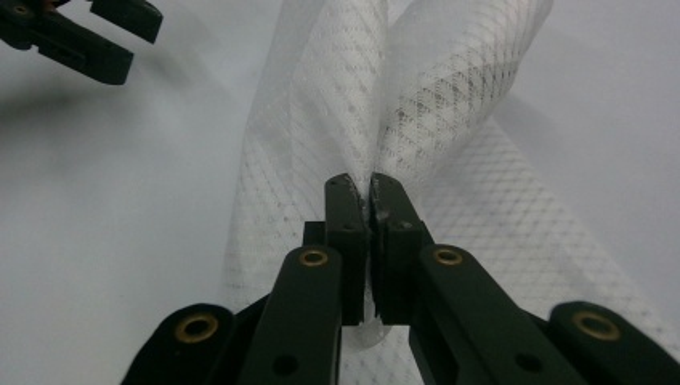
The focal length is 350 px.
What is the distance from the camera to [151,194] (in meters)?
0.216

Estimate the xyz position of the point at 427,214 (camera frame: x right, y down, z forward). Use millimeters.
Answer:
(45, 11, 178)

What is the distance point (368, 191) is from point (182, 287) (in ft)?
0.427

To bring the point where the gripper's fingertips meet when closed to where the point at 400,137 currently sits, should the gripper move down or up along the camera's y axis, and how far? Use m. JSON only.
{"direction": "up", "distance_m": 0.027}

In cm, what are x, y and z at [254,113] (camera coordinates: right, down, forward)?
(-5.6, -5.2, 22.8)

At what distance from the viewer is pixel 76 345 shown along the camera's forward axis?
17.9 cm

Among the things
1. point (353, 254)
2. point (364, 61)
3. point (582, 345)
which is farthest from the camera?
point (364, 61)

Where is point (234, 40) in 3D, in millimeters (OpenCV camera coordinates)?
(-83, -120, 277)

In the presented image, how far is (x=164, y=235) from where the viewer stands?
0.200m

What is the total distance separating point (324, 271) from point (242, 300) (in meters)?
0.117

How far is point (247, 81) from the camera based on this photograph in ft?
0.824

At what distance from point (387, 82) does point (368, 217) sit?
6.7cm

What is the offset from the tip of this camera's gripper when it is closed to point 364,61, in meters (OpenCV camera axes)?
(0.001, -0.055, 0.016)

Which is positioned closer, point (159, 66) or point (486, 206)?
point (486, 206)

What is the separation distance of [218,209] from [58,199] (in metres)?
0.121

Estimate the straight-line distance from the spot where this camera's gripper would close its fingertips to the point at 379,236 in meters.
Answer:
0.032

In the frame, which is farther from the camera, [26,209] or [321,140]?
[26,209]

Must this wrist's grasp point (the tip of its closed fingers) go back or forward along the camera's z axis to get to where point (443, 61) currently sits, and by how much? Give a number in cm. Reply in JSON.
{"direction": "forward", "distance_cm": 2.2}

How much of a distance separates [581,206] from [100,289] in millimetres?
255

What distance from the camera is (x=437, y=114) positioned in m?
0.135

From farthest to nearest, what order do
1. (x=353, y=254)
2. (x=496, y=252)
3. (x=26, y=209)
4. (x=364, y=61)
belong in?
1. (x=26, y=209)
2. (x=496, y=252)
3. (x=364, y=61)
4. (x=353, y=254)

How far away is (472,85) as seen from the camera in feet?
0.452

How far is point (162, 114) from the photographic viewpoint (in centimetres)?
25.0

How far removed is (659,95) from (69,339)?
341 millimetres

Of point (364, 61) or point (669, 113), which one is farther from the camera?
point (669, 113)

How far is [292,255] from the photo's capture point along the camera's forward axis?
2.87 inches

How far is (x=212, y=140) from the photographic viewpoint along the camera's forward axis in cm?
22.9
